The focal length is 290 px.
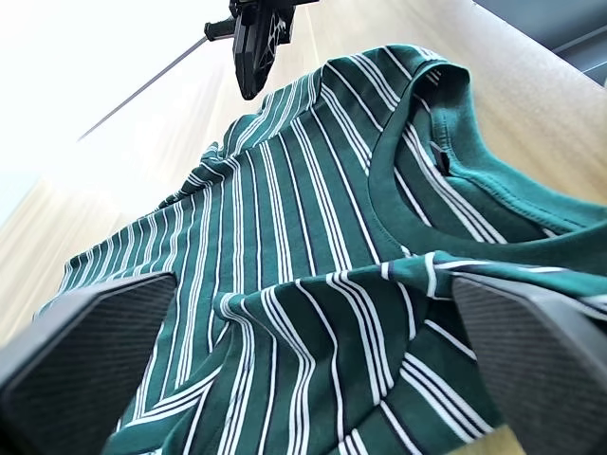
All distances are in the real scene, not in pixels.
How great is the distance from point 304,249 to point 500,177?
0.366ft

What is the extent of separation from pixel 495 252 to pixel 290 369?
110 mm

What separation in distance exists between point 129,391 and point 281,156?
0.21 meters

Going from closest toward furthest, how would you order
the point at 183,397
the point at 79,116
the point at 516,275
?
the point at 516,275 < the point at 183,397 < the point at 79,116

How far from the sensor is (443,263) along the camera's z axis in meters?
0.10

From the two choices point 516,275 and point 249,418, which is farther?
point 249,418

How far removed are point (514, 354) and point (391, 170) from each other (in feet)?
0.42

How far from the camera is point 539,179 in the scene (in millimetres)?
134

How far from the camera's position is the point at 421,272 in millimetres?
108

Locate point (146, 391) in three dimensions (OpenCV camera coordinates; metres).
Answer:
(-0.103, 0.092, 0.183)

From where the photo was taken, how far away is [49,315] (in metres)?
0.06

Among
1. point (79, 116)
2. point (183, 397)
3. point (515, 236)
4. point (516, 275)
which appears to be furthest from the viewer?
point (79, 116)

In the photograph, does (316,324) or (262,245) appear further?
(262,245)

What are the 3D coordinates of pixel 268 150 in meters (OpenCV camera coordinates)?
(-0.037, -0.089, 0.264)

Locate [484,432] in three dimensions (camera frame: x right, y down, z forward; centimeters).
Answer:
(6.0, 6.4, 9.8)

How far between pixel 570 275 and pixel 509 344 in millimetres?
55

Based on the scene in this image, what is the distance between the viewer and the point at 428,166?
16.0cm

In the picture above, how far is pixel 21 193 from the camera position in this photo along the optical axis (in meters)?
0.74

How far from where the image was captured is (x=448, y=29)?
22.9 cm

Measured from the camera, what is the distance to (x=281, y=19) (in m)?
0.26

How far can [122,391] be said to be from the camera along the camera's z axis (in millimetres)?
67

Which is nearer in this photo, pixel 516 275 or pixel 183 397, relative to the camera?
pixel 516 275
